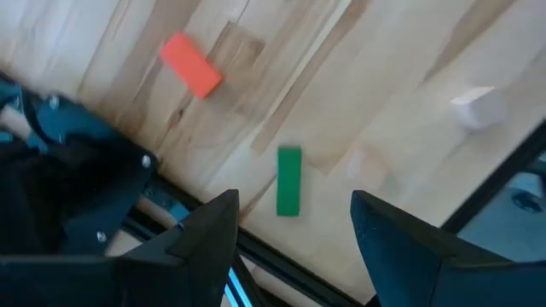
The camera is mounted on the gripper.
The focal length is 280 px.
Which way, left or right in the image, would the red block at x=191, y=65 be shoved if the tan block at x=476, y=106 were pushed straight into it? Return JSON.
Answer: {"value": "left"}
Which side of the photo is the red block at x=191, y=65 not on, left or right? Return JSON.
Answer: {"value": "right"}
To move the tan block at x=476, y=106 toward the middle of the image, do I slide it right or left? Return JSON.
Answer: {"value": "left"}
